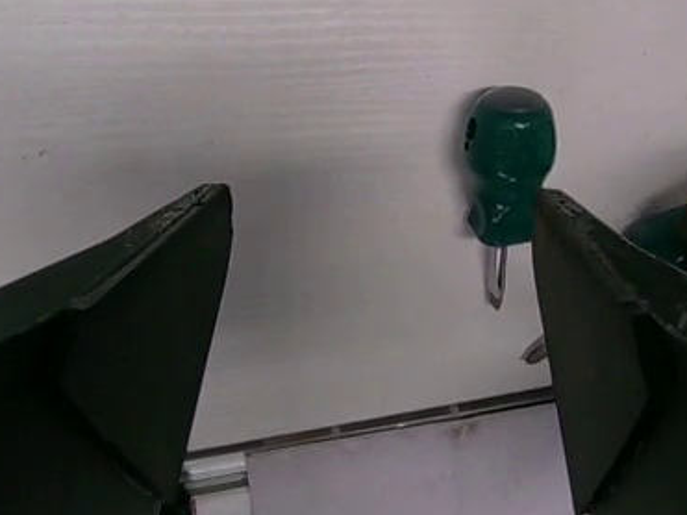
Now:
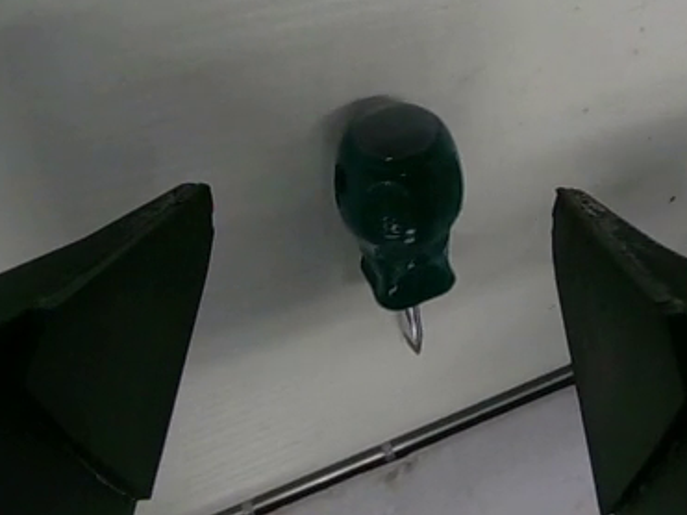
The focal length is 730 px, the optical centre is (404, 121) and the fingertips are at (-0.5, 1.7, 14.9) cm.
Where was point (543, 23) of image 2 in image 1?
[620, 58]
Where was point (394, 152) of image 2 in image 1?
[512, 109]
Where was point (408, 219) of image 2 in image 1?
[513, 165]
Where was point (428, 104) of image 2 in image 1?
[538, 90]
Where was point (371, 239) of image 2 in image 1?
[485, 176]
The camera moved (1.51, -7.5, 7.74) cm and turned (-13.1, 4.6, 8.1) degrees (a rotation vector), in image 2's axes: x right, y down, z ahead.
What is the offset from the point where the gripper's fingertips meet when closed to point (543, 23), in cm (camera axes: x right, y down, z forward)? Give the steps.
Same point in image 1: (620, 58)
Lens distortion: small
Without the rotation = (620, 58) rotated by (13.1, -4.6, -8.1) degrees = (544, -140)
Disparity in y = -140 − 23 = -163 px
Pixels from centre = -140 − 121 = -261 px
Depth = (focal length × move down − pixels from centre × move ahead) / disparity = (730 × (-7.5) − (-261) × 7.74) / (-163) = (-5475 − (-2020.14)) / (-163) = -3454.86 / (-163) = 21.2 cm
Right of the camera = (x − centre x) × depth / focal length = (543 − 404) × 21.2 / 730 = 4.0 cm
Down from the camera = (y − centre y) × depth / focal length = (23 − 121) × 21.2 / 730 = -2.8 cm
From the fingertips = (right, down, depth) − fingertips = (4.0, -2.8, 21.2) − (-0.5, 1.7, 14.9) = (4.5, -4.5, 6.3) cm
Would closing now pinch that exact spot? no
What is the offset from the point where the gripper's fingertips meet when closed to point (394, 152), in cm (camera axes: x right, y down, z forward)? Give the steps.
Same point in image 1: (512, 109)
Lens distortion: small
Without the rotation = (512, 109) rotated by (13.1, -4.6, -8.1) degrees = (440, -72)
Disparity in y = -72 − 152 = -224 px
Pixels from centre = -72 − 121 = -193 px
Depth = (focal length × move down − pixels from centre × move ahead) / disparity = (730 × (-7.5) − (-193) × 7.74) / (-224) = (-5475 − (-1493.82)) / (-224) = -3981.18 / (-224) = 17.8 cm
Right of the camera = (x − centre x) × depth / focal length = (394 − 404) × 17.8 / 730 = -0.2 cm
Down from the camera = (y − centre y) × depth / focal length = (152 − 121) × 17.8 / 730 = 0.8 cm
From the fingertips = (right, down, depth) − fingertips = (-0.2, 0.8, 17.8) − (-0.5, 1.7, 14.9) = (0.3, -0.9, 2.9) cm
Would closing now pinch that exact spot? no
